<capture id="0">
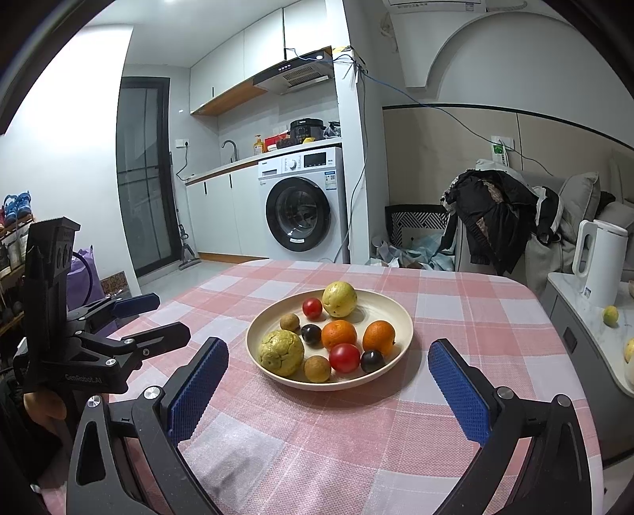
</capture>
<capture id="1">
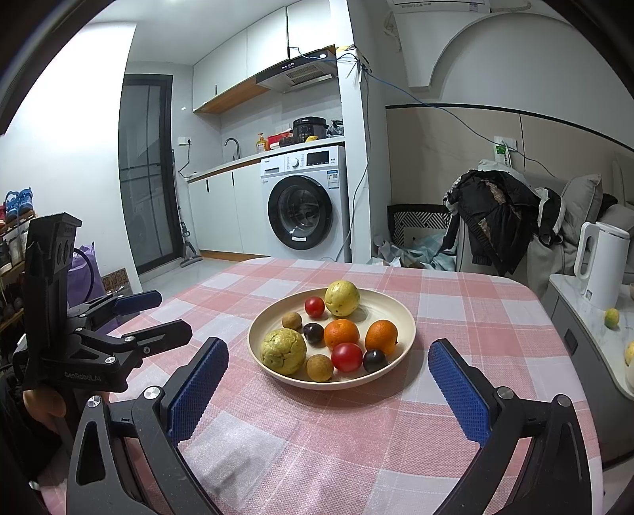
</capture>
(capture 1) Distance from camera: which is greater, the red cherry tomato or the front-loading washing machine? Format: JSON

{"value": "front-loading washing machine"}

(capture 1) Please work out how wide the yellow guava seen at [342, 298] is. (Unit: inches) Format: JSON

{"value_in": 1.9}

